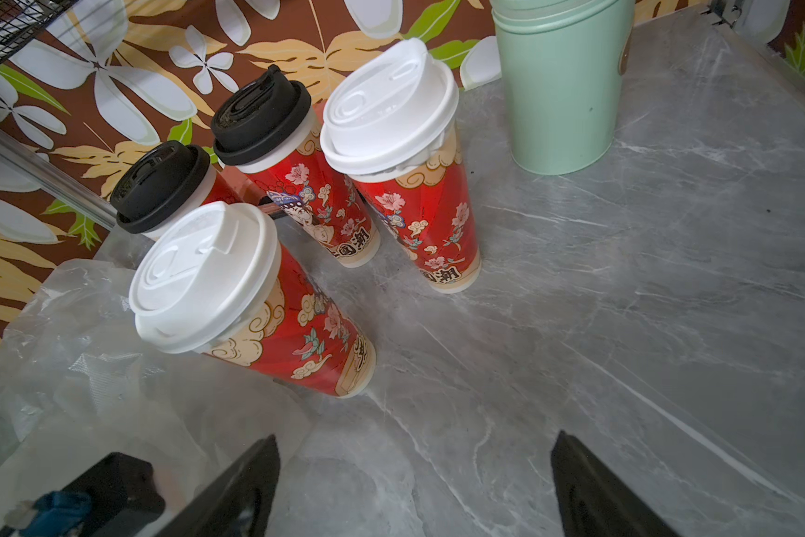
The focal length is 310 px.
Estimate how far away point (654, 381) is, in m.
0.217
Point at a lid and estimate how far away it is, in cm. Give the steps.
Pixel: (259, 117)
Edge pixels: (215, 151), (302, 83)
Apparent size = √((302 - 215)² + (151 - 83)²) = 110 px
Physical size ≈ 8.7 cm
Distance = focal length × physical size / apparent size = 310 × 8.7 / 110 = 24.5 cm
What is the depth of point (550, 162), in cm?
32.5
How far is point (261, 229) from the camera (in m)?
0.175
